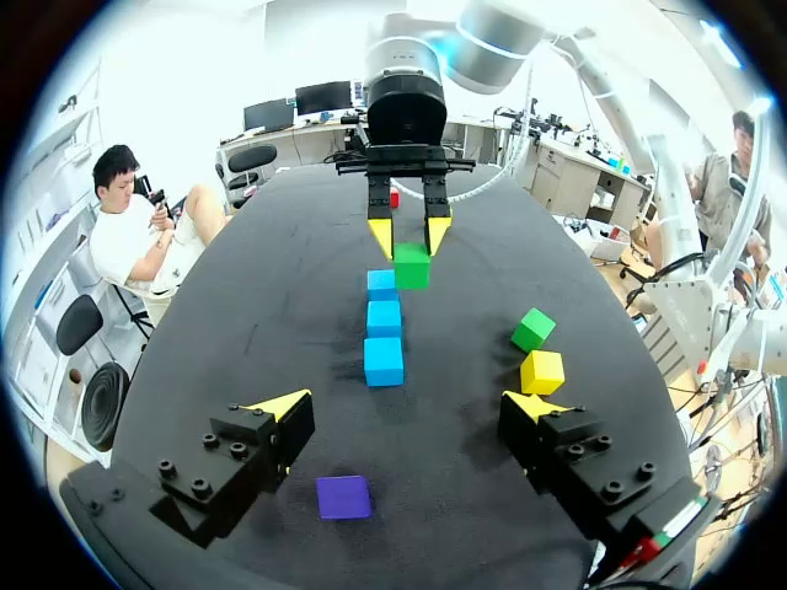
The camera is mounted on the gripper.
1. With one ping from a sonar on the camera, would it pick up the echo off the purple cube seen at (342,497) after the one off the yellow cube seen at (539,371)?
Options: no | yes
no
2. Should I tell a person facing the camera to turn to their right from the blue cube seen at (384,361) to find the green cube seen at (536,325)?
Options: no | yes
no
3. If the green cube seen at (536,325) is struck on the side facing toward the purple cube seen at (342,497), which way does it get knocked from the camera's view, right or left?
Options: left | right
right
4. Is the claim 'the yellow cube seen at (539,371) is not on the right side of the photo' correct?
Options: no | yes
no
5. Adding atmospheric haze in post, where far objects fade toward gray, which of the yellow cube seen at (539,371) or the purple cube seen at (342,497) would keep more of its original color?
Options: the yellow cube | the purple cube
the purple cube
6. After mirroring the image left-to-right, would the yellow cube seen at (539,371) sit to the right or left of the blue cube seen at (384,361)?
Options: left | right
left
